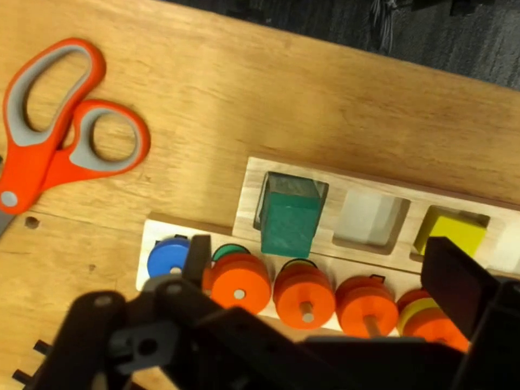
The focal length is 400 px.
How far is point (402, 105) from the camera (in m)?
0.225
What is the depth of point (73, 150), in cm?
23.2
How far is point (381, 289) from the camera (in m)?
0.243
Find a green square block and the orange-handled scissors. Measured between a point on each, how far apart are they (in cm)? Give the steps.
Green square block: pixel (290, 224), depth ≈ 20.6 cm
Orange-handled scissors: pixel (26, 167), depth ≈ 23.6 cm
Offset in the image plane ≈ 15.6 cm
Depth offset = 23.6 − 20.6 = 3.0 cm
Straight-line distance = √(offset in the image plane² + depth offset²) = √(15.6² + 3.0²) = 15.9 cm
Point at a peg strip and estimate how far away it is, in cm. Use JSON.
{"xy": [150, 232], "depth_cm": 24.6}
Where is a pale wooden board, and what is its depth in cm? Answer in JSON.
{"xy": [336, 208], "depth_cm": 23.7}
